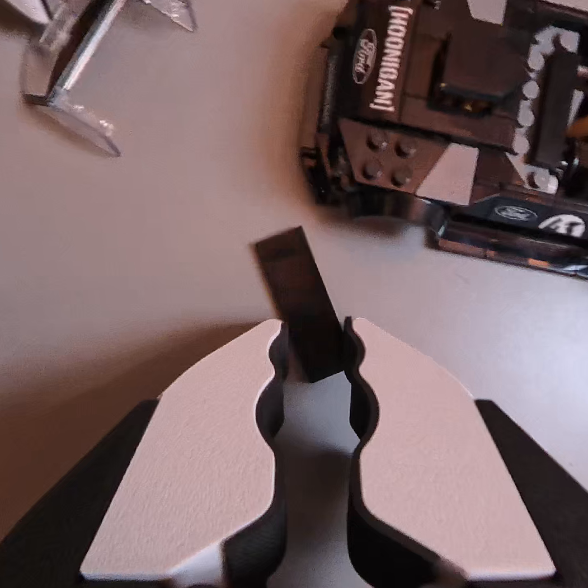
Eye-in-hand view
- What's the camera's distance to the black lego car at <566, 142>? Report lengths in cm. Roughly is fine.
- Its depth is about 13 cm.
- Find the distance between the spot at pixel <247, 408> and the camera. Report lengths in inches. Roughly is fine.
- 4 in.
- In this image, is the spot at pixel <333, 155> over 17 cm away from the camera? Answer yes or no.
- no
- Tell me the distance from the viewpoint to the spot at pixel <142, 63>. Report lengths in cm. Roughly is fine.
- It's roughly 16 cm from the lens.
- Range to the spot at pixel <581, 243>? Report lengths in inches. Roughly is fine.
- Its depth is about 6 in.
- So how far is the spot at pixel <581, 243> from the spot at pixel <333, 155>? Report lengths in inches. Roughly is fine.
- 3 in
